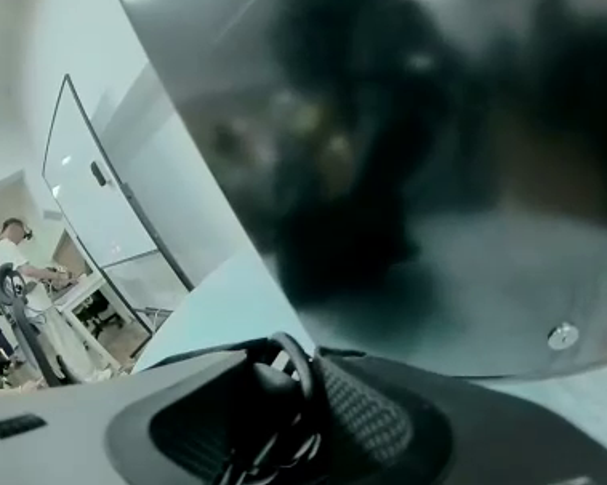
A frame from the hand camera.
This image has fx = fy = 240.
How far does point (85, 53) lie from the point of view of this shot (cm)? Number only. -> 65.5
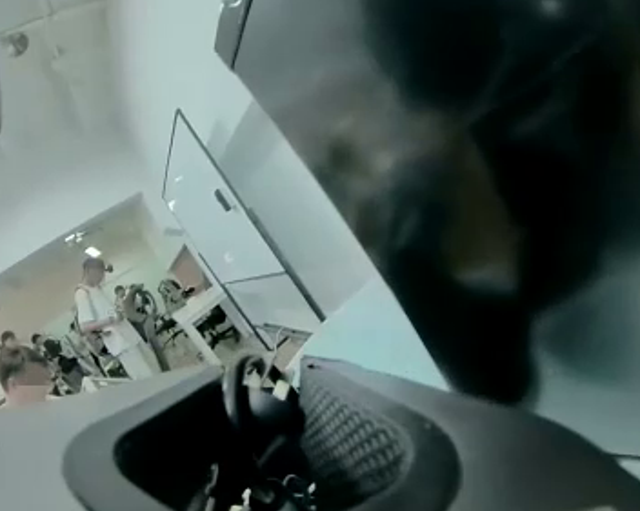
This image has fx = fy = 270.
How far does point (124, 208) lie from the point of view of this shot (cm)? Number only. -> 260.6
